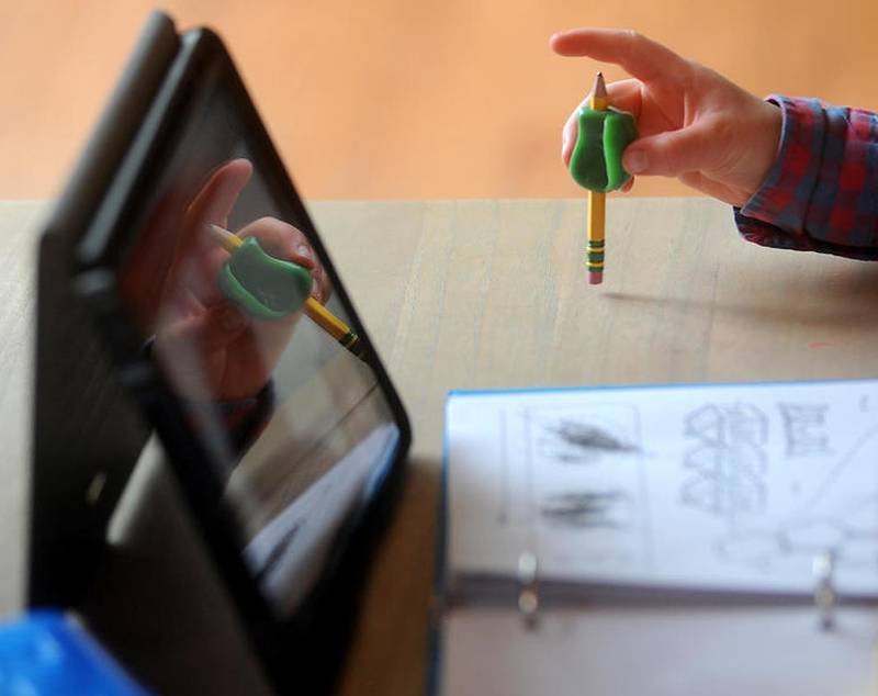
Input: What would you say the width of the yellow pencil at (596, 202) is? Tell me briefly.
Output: The yellow pencil at (596, 202): about 7 mm.
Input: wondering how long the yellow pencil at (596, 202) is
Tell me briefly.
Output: It's 100 mm long.
